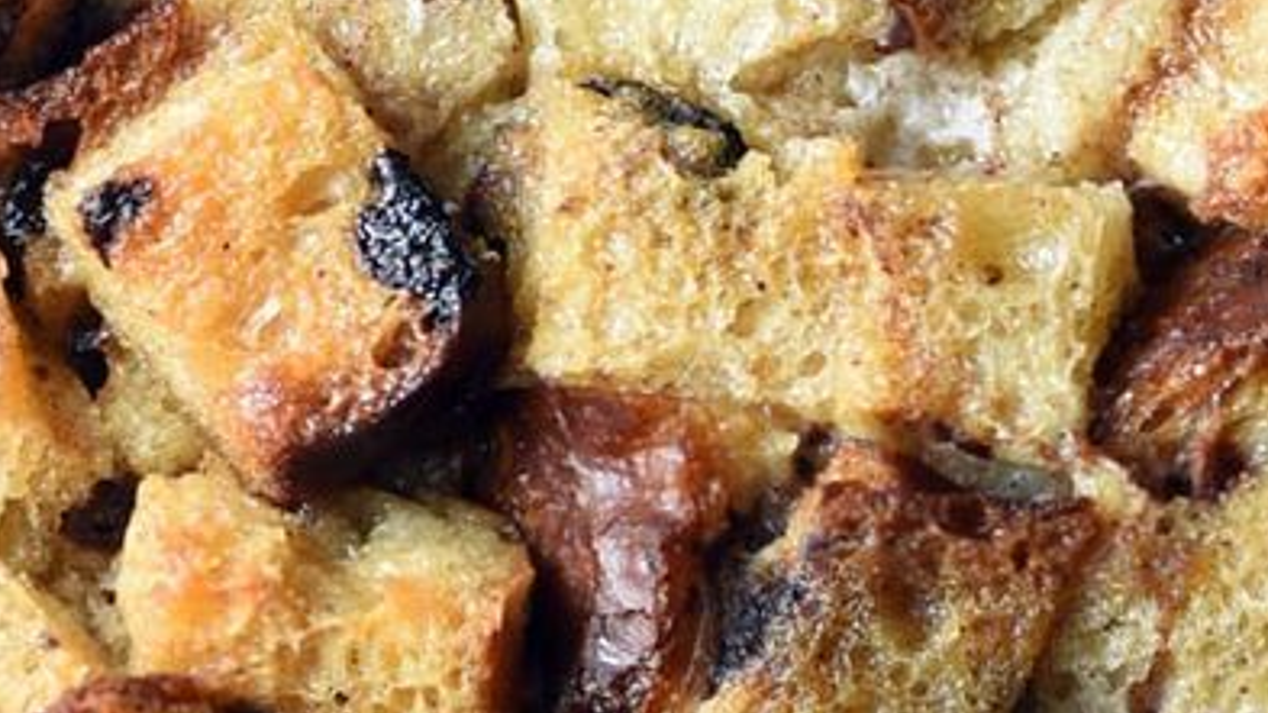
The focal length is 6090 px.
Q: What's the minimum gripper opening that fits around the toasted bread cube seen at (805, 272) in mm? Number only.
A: 22
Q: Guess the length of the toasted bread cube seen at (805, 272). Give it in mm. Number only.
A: 50
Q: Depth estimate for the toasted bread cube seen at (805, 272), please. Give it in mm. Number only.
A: 508
